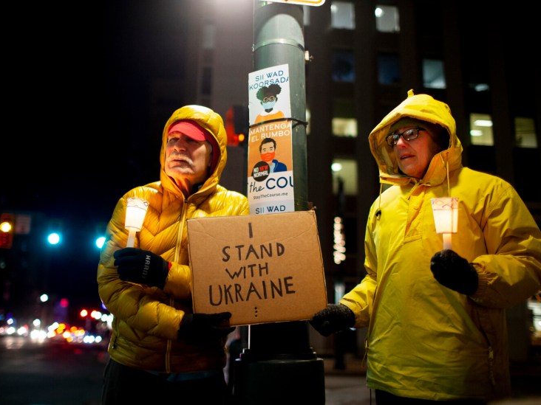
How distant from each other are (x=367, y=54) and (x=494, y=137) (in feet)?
29.1

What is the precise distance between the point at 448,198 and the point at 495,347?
85cm

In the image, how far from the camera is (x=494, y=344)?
2268 millimetres

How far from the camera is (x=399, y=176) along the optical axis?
292 centimetres

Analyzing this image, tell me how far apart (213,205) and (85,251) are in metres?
83.0

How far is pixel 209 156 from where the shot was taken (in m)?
3.19

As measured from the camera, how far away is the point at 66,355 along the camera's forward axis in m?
23.6

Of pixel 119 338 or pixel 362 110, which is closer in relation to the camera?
pixel 119 338

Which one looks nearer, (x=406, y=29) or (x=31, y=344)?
(x=406, y=29)

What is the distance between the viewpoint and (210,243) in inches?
96.7

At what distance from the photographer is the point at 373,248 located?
9.73ft

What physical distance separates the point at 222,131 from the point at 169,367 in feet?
5.50

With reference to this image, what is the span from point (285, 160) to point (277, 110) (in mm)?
408

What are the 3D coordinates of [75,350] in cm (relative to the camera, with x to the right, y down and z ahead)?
(-1280, 972, 2806)

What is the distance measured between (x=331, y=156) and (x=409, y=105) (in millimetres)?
22574

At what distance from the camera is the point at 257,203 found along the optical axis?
3160 millimetres

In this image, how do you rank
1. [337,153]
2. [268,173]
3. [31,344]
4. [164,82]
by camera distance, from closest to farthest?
[268,173] → [337,153] → [31,344] → [164,82]

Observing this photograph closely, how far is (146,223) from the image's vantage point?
2.86 m

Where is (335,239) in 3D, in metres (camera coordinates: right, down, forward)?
(3.55, 2.03, 23.61)

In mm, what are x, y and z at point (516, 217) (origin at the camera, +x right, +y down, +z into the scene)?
(1309, 83, 2296)

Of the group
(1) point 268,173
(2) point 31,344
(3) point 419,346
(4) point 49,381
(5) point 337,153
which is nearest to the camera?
(3) point 419,346

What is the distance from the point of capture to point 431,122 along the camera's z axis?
108 inches
